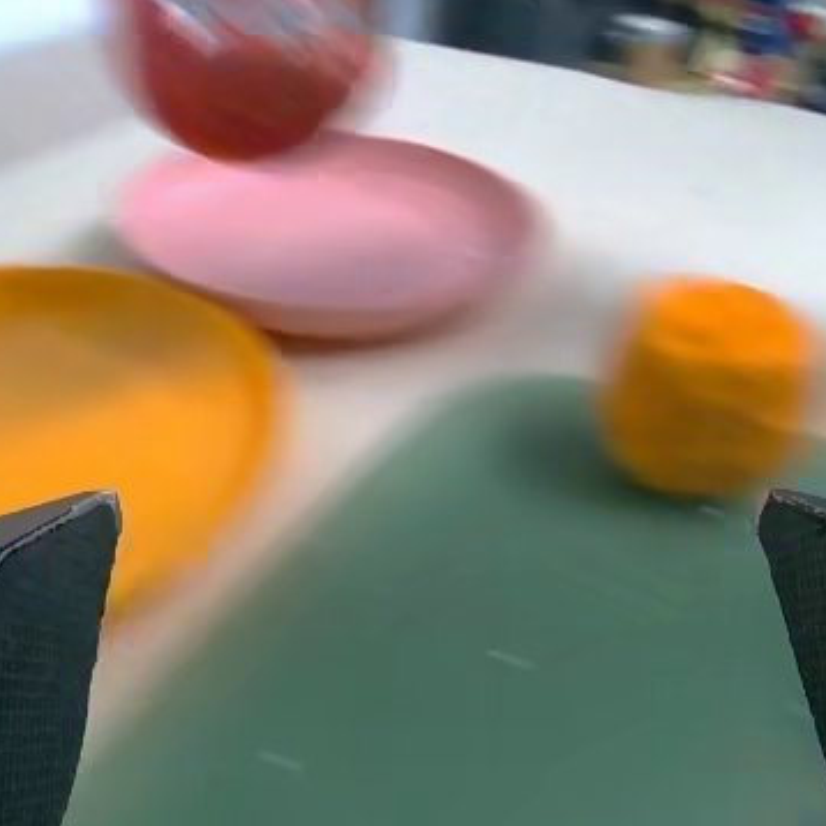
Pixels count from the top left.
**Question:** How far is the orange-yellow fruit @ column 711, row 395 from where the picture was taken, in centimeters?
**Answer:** About 25.1 centimeters

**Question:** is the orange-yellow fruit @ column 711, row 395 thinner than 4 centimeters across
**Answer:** No

